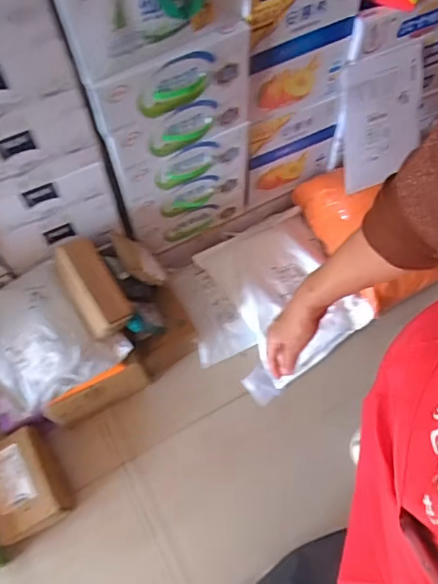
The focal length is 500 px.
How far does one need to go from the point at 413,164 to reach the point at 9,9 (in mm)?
601

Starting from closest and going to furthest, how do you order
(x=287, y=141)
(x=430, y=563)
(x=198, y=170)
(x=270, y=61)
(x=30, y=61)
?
1. (x=430, y=563)
2. (x=30, y=61)
3. (x=270, y=61)
4. (x=198, y=170)
5. (x=287, y=141)

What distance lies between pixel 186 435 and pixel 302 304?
0.825 meters

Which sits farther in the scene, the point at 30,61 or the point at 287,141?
the point at 287,141

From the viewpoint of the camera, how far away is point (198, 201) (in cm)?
127.5

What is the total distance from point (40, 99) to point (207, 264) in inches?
28.49

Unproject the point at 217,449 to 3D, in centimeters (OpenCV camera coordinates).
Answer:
(-0.6, 39.5, 131.3)

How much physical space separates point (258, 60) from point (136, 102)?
286 millimetres

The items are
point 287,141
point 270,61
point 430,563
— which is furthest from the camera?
point 287,141

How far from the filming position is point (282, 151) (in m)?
1.302

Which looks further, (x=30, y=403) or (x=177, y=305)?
(x=177, y=305)

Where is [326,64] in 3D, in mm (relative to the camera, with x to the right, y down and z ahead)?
(251, -530, 1131)

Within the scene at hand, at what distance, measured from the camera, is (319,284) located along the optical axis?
1.835 ft

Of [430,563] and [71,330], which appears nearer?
[430,563]

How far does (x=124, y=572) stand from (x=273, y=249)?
2.859 feet

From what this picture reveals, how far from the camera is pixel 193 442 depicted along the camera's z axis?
4.312 ft

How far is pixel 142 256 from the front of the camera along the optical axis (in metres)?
1.240

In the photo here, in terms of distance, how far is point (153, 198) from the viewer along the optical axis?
117.5cm

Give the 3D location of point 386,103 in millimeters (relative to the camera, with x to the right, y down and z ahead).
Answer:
(423, -476, 1242)

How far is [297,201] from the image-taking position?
147.3 centimetres

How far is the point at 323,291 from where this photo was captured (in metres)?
0.561

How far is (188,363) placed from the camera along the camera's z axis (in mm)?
1357

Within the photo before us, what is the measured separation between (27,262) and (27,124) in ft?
1.281
